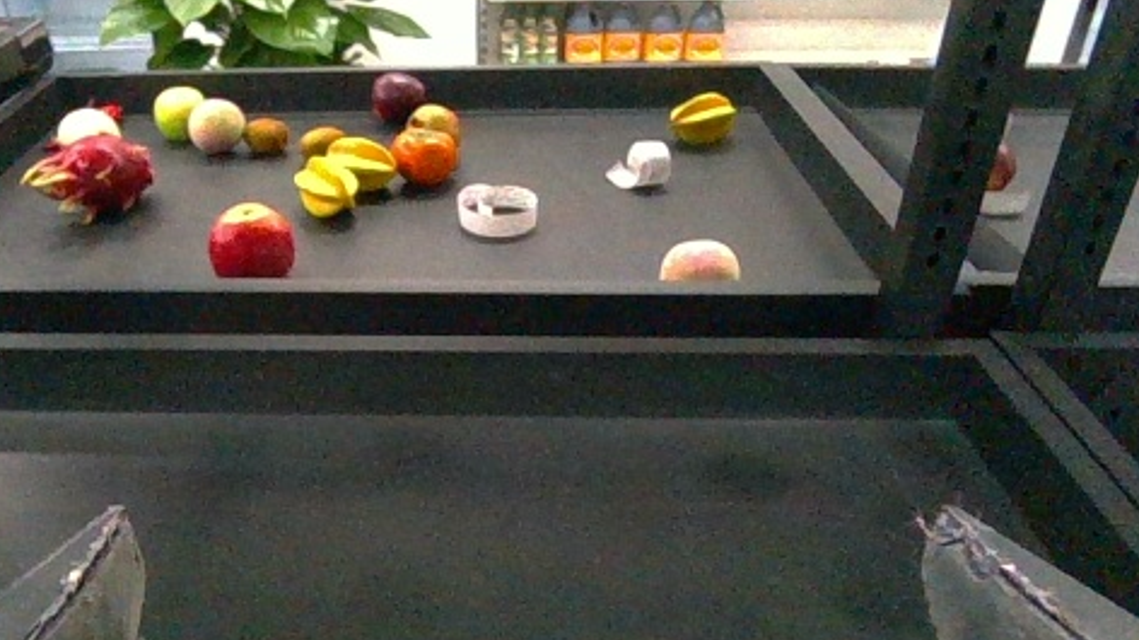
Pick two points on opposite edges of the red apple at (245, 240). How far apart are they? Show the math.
Actual size ≈ 9.0 cm
Endpoints: (208, 240), (293, 240)
Apparent size = 293 - 208 = 85 px
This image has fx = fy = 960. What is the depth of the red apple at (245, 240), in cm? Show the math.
Depth = focal length · actual size / apparent size = 960 · 9.0 / 85 = 101.6 cm
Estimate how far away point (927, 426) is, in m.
0.81
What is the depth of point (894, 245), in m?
0.81
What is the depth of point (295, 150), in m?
1.38
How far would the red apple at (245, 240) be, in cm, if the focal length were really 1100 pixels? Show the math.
Depth = focal length · actual size / apparent size = 1100 · 9.0 / 85 = 116.5 cm
